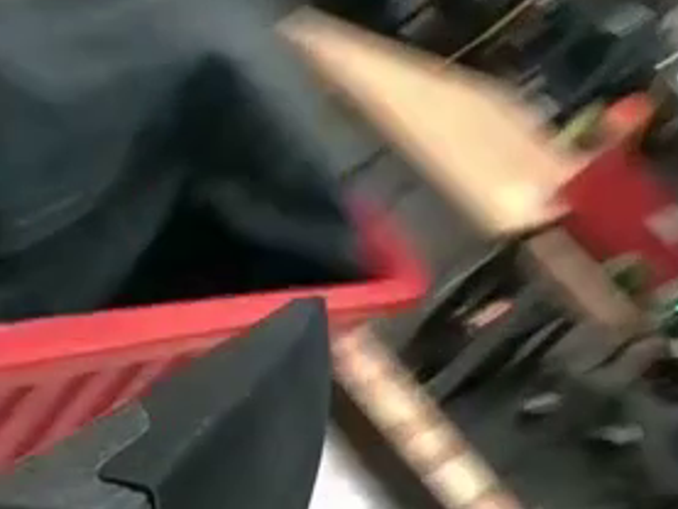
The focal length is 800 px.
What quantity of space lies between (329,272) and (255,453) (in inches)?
18.21

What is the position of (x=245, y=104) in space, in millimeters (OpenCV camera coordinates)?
(-54, -91, 486)

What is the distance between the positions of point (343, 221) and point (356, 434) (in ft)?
1.127

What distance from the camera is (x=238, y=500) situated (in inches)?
3.05

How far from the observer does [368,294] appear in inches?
20.20

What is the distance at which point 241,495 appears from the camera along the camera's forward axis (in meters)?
0.078

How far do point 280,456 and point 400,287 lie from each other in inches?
17.88

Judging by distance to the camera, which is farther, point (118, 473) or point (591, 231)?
point (591, 231)

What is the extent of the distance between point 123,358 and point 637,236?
199.8 cm

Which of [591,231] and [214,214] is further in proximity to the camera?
[591,231]

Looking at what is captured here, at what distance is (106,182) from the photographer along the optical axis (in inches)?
18.39

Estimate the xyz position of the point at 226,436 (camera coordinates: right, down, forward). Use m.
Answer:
(-0.010, 0.016, 0.074)

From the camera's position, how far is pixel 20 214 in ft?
1.441

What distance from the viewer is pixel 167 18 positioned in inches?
18.96

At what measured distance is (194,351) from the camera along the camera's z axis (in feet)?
1.247

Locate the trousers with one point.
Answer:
(30, 140)

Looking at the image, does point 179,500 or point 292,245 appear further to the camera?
point 292,245

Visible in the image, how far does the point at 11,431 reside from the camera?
1.129ft
